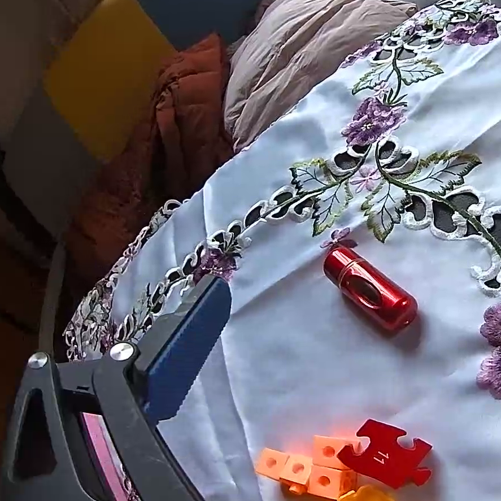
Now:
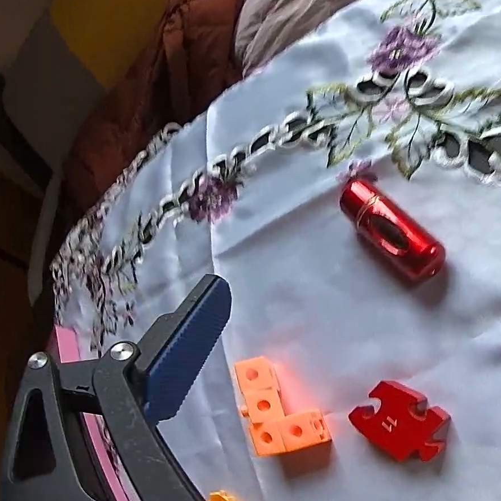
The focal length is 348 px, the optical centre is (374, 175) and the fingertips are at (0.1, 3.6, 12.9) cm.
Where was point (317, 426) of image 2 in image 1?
[316, 465]
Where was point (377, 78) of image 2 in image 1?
[351, 151]
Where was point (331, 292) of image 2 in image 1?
[320, 347]
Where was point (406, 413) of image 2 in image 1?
[395, 445]
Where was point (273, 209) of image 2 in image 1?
[268, 277]
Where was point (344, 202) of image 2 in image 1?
[327, 267]
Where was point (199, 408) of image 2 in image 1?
[212, 453]
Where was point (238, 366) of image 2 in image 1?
[246, 414]
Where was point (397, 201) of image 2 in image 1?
[373, 263]
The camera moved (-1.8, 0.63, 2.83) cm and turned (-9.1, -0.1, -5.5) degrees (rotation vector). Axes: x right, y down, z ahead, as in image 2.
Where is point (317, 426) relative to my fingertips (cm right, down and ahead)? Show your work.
In image 1: (316, 465)
Lens distortion: too large to triangulate
Depth ≈ 13.8 cm
Right of the camera ≈ -2.8 cm
Down from the camera ≈ 12.5 cm
Offset = (right, down, depth) − fingertips = (-2.8, 12.5, 13.8) − (0.1, 3.6, 12.9) = (-2.9, 8.9, 0.9) cm
Is that point where the fingertips would close? no
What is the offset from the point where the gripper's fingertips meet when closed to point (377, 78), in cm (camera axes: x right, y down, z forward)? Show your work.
In image 1: (351, 151)
Lens distortion: small
Without the rotation = (351, 151) rotated by (9.1, 0.1, 5.5) degrees = (356, 92)
Shift in x = 356 − 377 = -21 px
Pixels from centre = 356 − 374 = -18 px
Depth = (focal length × move right − pixels from centre × move ahead) / shift = (348 × (-1.8) − (-18) × 2.83) / (-21) = (-626.4 − (-50.94)) / (-21) = -575.46 / (-21) = 27.4 cm
Right of the camera ≈ 0.2 cm
Down from the camera ≈ -7.8 cm
Offset = (right, down, depth) − fingertips = (0.2, -7.8, 27.4) − (0.1, 3.6, 12.9) = (0.1, -11.4, 14.5) cm
Is that point where the fingertips would close? no
